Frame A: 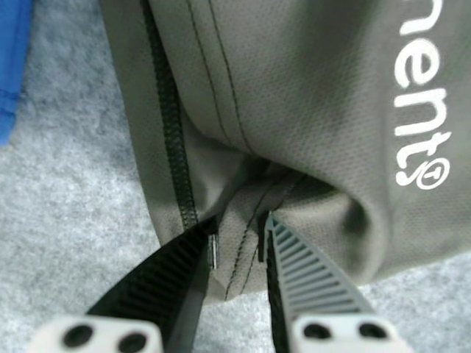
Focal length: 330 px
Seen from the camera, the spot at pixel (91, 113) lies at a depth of 0.112 m.
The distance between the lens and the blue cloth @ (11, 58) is 0.098 m.
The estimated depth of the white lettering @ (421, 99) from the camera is 0.099 m.
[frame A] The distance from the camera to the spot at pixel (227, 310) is 0.149 m.
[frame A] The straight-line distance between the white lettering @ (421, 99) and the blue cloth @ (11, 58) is 0.121 m.
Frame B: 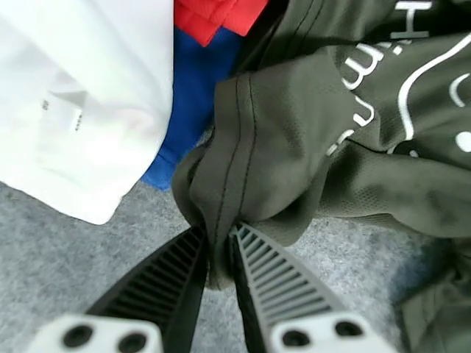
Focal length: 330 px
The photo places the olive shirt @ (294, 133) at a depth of 0.126 m.
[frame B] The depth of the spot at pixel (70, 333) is 0.070 m.
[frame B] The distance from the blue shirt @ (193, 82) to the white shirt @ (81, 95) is 0.047 m.
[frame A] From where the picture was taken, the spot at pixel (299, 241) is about 0.104 m away.
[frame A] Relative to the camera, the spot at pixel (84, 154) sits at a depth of 0.118 m.
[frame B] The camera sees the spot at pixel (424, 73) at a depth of 0.136 m.
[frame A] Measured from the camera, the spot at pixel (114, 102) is 0.110 m away.
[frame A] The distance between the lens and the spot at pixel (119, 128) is 0.114 m.
